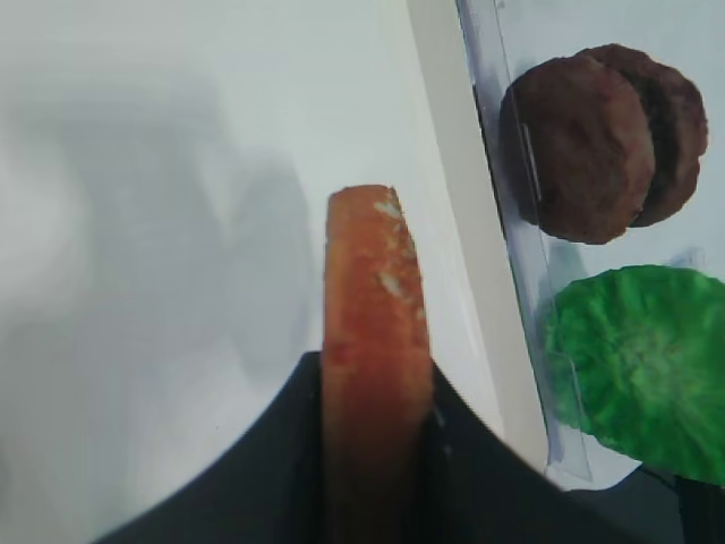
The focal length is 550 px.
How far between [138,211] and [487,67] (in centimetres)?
17.0

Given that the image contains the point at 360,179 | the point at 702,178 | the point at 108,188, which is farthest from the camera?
the point at 702,178

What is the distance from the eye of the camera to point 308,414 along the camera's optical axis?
90 millimetres

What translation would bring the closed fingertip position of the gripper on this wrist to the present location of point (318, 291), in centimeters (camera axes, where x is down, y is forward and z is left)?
(-0.7, 13.1, 2.1)

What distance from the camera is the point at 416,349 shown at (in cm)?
8.8

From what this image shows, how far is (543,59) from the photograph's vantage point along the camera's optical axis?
1.052 ft

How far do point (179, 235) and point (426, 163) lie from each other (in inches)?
4.89

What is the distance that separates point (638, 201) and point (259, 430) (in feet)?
0.639

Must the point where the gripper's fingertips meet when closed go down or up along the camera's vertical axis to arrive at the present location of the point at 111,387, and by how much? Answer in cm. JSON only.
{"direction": "down", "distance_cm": 2.5}

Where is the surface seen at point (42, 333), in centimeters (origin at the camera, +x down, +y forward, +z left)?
(3.1, 20.1, 11.5)

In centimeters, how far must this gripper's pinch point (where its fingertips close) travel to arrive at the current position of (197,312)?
12.6

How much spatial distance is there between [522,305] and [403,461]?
215 millimetres

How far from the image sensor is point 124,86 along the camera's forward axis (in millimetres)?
210

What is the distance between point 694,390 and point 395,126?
192mm

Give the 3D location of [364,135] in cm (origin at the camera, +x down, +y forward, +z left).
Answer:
(-5.2, 26.0, 0.0)

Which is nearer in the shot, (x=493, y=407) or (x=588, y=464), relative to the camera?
(x=493, y=407)

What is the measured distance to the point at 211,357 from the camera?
230 millimetres

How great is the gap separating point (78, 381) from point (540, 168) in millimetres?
220

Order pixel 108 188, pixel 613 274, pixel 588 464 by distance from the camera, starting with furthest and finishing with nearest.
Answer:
1. pixel 588 464
2. pixel 613 274
3. pixel 108 188

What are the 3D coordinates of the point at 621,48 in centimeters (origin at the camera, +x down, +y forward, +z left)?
(-9.0, 25.4, -11.7)

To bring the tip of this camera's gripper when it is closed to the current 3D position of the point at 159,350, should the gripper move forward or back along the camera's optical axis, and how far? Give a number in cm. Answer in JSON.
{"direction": "forward", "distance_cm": 9.9}

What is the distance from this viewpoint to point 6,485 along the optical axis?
0.197m

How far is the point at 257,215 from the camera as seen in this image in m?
0.237

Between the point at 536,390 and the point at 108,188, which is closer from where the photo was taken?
the point at 108,188

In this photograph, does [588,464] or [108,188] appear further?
[588,464]

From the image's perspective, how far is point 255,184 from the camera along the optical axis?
0.236 meters

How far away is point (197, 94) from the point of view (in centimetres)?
22.3
